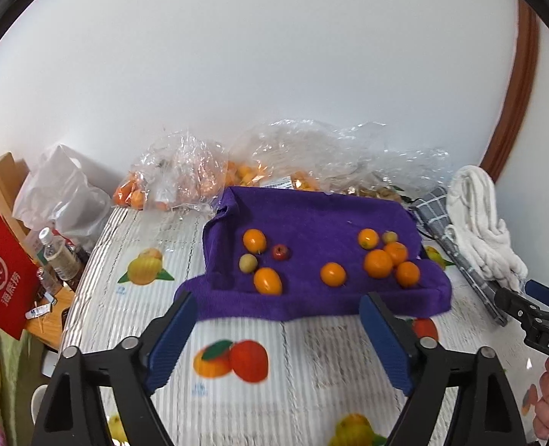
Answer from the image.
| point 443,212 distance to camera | 40.6 cm |
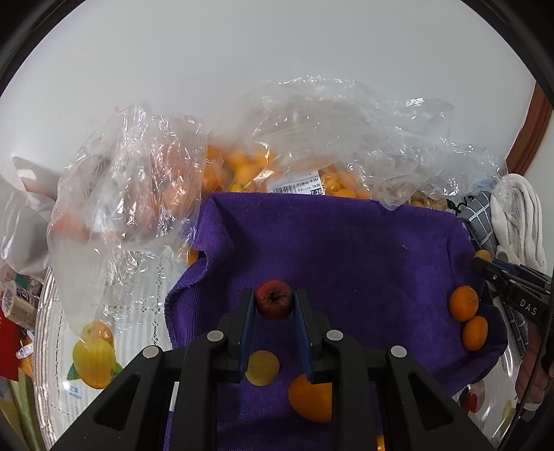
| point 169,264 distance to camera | 17.9 cm |
